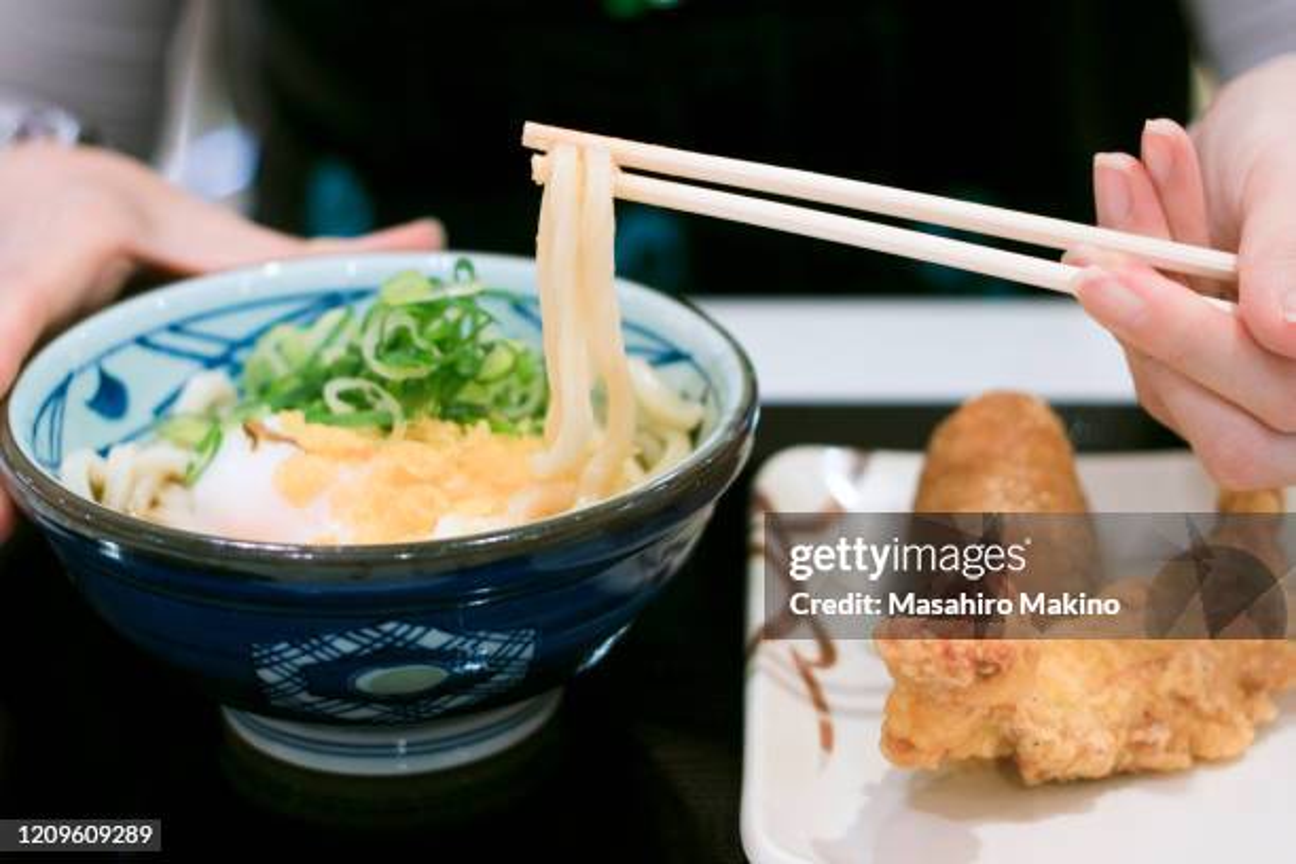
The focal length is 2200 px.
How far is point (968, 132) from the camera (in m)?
0.813
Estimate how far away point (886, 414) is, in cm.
68.5
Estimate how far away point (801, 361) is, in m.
0.762
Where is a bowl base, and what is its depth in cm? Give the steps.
Location: (394, 740)
Edges: (242, 740), (551, 714)
Size in pixels = √((551 − 242)² + (740 − 714)²) = 310 px
Real size ≈ 7.2 cm
Distance from the camera = focal length × real size ÷ size in pixels = 2200 × 7.2 ÷ 310 = 51.1 cm
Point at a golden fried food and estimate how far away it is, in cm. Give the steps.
Location: (1000, 460)
Edges: (924, 464), (1072, 458)
Size in pixels = √((1072 − 924)² + (464 − 458)²) = 148 px
Real size ≈ 3.9 cm
Distance from the camera = focal length × real size ÷ size in pixels = 2200 × 3.9 ÷ 148 = 58.0 cm
